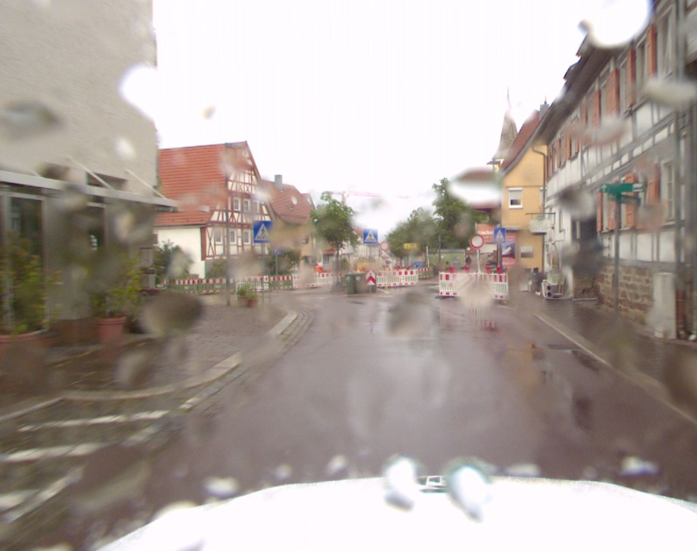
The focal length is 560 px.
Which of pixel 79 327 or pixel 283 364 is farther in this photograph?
pixel 79 327

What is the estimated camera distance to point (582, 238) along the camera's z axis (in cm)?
1902

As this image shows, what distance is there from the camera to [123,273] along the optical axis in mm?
10940

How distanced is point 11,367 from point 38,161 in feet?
12.1

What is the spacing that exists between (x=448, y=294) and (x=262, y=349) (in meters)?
13.6

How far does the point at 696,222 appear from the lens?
29.3 ft

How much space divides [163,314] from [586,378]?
9.03 meters

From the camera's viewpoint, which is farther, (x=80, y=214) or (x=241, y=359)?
(x=80, y=214)

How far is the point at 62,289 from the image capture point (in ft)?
35.7

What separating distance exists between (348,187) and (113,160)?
55.0 ft

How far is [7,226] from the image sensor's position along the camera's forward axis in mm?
9957

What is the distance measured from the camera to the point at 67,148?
10719mm

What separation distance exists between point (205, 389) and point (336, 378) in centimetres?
158

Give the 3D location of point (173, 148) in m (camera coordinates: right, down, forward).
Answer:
(-14.62, -10.92, 51.46)

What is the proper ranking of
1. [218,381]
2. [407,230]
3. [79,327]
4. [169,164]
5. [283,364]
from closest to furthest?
[218,381] < [283,364] < [79,327] < [169,164] < [407,230]

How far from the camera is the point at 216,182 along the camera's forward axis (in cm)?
4727

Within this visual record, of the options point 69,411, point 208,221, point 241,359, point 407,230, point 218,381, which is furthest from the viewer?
point 407,230

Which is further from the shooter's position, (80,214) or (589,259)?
(589,259)

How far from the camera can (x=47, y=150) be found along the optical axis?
10.3 metres

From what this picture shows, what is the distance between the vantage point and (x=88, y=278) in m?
11.0

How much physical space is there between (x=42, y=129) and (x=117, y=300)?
3892 mm

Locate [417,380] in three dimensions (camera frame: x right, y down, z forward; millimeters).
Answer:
(944, 1331, 7223)

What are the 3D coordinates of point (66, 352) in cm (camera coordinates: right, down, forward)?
(-440, 120, 988)
